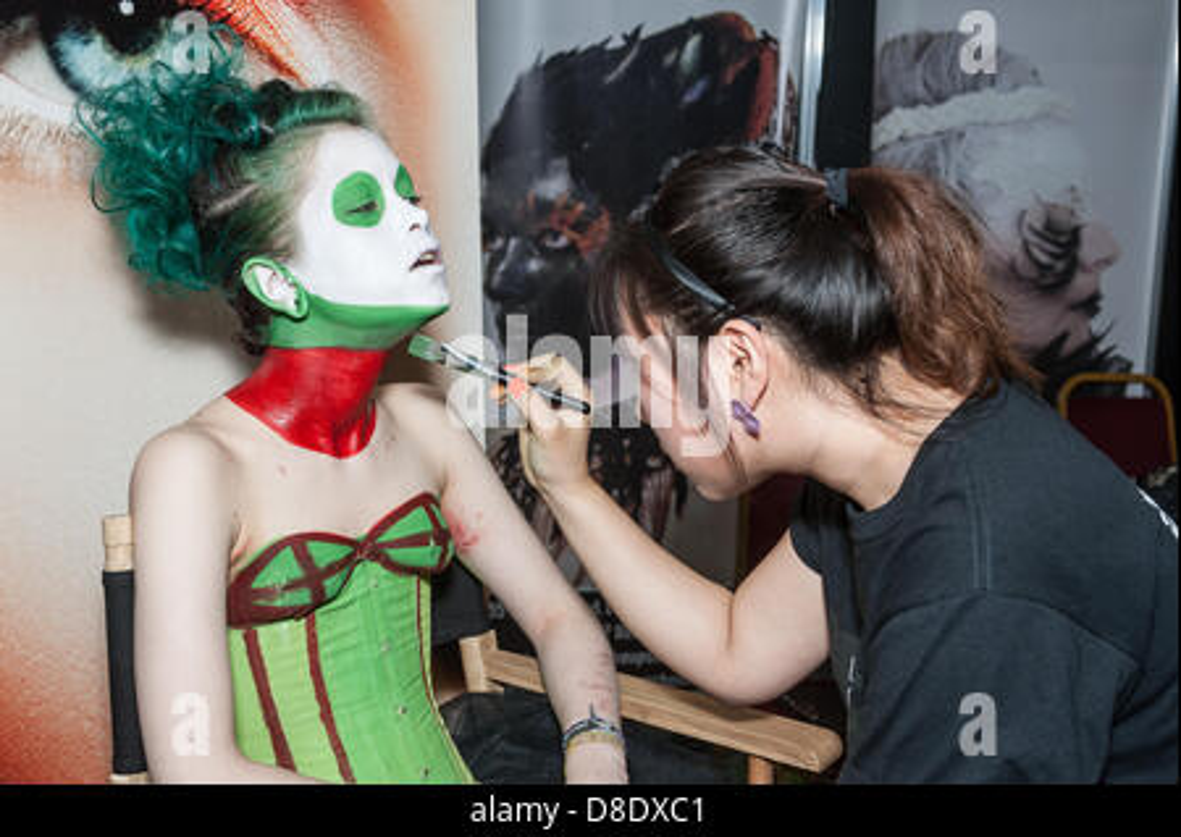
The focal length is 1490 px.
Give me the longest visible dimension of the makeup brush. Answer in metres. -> Approximately 0.17 meters.
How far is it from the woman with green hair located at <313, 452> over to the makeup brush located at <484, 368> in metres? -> Approximately 0.17 meters.
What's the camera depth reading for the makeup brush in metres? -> Approximately 1.32 meters.
